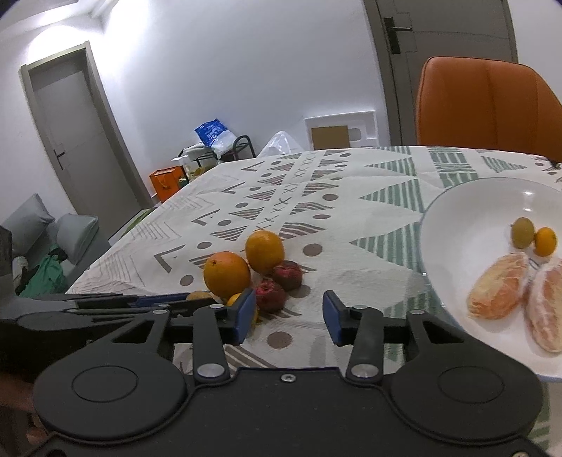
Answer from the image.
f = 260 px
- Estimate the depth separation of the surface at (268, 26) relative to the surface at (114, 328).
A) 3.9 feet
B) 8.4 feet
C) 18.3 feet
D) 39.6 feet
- A)
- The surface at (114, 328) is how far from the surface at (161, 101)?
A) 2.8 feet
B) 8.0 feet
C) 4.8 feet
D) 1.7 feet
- B)
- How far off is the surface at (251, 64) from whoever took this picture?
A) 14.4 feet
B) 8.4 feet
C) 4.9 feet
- C)
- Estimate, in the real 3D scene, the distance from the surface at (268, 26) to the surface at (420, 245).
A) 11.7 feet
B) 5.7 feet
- B)
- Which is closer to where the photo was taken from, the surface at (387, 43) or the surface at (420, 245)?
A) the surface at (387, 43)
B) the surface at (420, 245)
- B)
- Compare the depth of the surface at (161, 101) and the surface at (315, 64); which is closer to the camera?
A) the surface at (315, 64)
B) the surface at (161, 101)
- A)
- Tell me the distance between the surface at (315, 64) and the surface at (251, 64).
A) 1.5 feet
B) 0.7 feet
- A)
